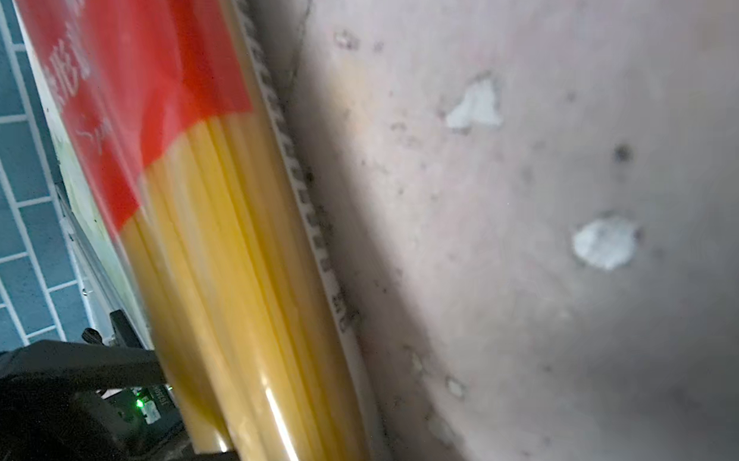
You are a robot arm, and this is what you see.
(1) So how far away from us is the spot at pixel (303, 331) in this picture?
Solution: approx. 2.8 inches
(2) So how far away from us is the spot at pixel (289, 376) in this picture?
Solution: approx. 2.7 inches
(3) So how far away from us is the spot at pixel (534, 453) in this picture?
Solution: approx. 2.6 inches
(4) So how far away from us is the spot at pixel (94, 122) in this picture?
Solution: approx. 3.5 inches
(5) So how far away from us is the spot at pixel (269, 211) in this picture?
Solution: approx. 2.8 inches
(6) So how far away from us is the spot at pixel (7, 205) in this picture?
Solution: approx. 16.6 inches
